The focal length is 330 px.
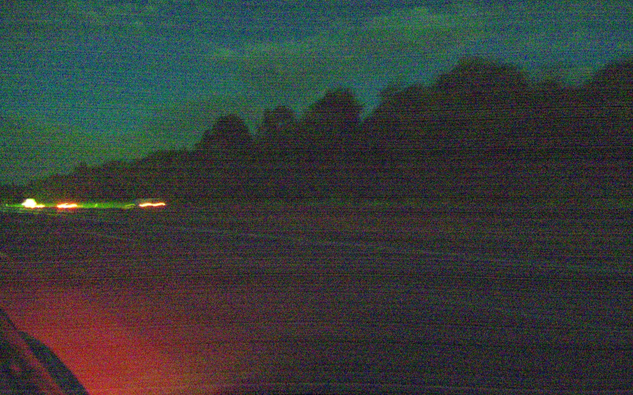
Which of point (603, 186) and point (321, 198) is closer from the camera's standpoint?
point (603, 186)

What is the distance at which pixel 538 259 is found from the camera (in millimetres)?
7390

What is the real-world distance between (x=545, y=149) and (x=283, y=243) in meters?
28.1

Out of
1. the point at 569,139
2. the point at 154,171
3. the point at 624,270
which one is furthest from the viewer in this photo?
the point at 154,171

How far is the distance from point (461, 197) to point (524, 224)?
1014 inches

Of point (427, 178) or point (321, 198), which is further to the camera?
point (321, 198)

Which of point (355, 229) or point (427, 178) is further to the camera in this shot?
point (427, 178)

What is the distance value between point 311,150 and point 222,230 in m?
25.2

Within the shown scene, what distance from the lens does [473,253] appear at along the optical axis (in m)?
8.40

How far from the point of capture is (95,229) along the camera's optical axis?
18.7 metres

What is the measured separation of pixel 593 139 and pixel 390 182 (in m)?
16.9

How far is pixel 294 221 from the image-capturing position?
13.7m

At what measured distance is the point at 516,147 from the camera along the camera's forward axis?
30.0 m

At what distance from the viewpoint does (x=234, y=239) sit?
1278 centimetres

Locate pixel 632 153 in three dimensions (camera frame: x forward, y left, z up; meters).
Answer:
(22.89, -22.36, 2.90)

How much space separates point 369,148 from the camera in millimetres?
35108

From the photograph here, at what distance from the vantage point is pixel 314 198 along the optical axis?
41.9 m

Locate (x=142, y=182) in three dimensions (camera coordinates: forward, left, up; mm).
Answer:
(68740, 35381, 2867)

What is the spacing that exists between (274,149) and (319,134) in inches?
288

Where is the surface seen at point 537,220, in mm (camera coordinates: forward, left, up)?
(8165, -5613, -582)

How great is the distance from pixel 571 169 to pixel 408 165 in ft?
41.2

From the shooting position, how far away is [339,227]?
478 inches

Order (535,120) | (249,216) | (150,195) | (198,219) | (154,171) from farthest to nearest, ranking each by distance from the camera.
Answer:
(150,195)
(154,171)
(535,120)
(198,219)
(249,216)
